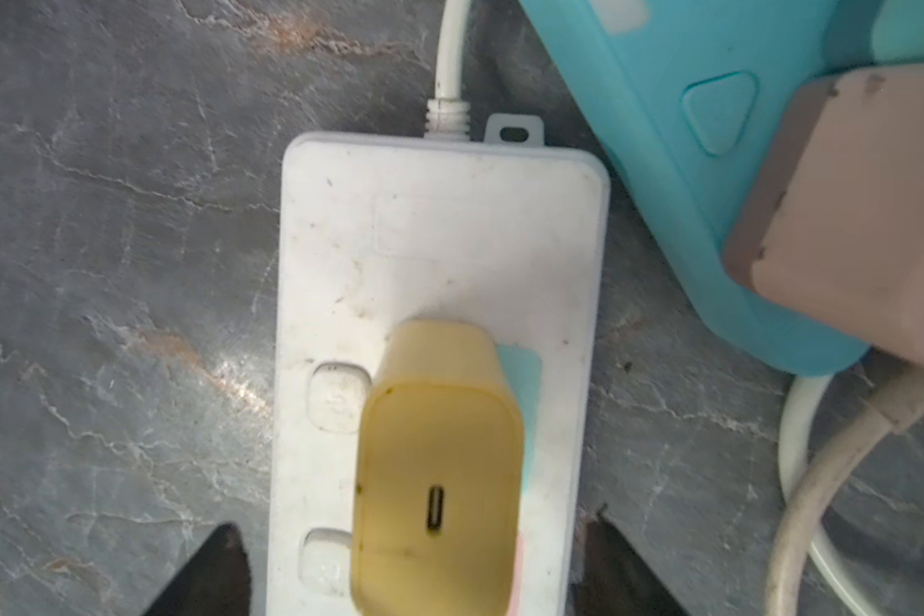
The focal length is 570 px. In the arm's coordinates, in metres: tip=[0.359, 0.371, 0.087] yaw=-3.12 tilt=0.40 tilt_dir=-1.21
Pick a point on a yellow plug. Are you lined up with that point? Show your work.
Yellow plug: pixel (435, 481)
Spot straight below the gripper: (410, 549)
Error right in the picture ≈ 0.004 m
Error up in the picture ≈ 0.012 m
Picture right, in the arm's axes = (cos(yaw), sin(yaw)) = (cos(-3.12), sin(-3.12)) = (-1.000, -0.022)
Picture up, in the arm's axes = (-sin(yaw), cos(yaw)) = (0.022, -1.000)
Move = error right · picture right + error up · picture up = 0.004 · (-1.000, -0.022) + 0.012 · (0.022, -1.000) = (-0.004, -0.012) m
Target = tip + move = (0.359, 0.371) + (-0.004, -0.012) = (0.355, 0.359) m
Distance to move = √((-0.004)² + (-0.012)²) = 0.013 m
Lined up (within 0.02 m)? 0.013 < 0.02, so yes
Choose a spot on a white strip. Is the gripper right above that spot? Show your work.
White strip: pixel (441, 221)
Spot straight below the gripper: (410, 549)
Error right in the picture ≈ 0.002 m
Error up in the picture ≈ 0.053 m
Picture right, in the arm's axes = (cos(yaw), sin(yaw)) = (cos(-3.12), sin(-3.12)) = (-1.000, -0.022)
Picture up, in the arm's axes = (-sin(yaw), cos(yaw)) = (0.022, -1.000)
Move = error right · picture right + error up · picture up = 0.002 · (-1.000, -0.022) + 0.053 · (0.022, -1.000) = (-0.001, -0.053) m
Target = tip + move = (0.359, 0.371) + (-0.001, -0.053) = (0.358, 0.318) m
Distance to move = √((-0.001)² + (-0.053)²) = 0.053 m
Lined up (within 0.02 m)? 0.053 ≥ 0.02, so no
